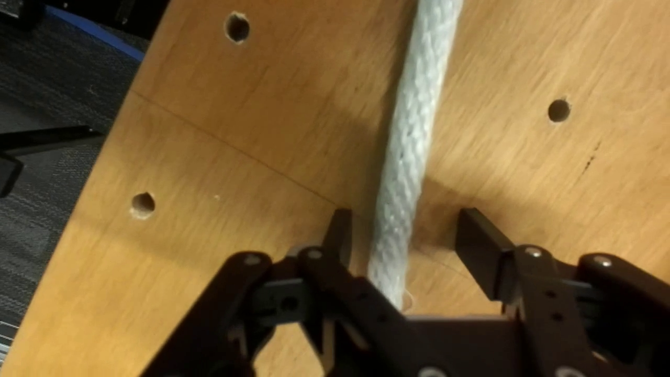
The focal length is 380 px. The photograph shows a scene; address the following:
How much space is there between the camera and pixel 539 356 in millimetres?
73

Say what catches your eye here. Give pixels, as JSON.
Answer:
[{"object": "rope", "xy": [408, 152]}]

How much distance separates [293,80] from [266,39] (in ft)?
0.06

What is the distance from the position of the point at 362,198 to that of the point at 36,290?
147mm

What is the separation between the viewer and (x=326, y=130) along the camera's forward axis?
154mm

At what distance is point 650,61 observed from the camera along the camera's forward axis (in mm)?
154

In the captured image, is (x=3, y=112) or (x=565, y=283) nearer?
(x=565, y=283)

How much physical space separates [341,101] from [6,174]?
0.18m

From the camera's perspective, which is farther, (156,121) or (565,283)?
(156,121)

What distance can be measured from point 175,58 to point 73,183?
93.7 centimetres

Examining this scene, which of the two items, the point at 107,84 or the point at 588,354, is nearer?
the point at 588,354

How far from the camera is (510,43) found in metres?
0.15

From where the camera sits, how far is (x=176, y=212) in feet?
0.53

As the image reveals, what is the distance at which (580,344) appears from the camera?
7.7cm

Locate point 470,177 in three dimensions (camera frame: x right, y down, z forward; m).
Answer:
(0.056, -0.006, 0.162)

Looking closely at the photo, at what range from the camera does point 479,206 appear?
0.17m

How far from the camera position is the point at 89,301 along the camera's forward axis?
169 mm

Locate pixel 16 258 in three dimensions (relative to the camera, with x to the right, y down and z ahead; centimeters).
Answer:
(-78.4, 16.5, 94.0)
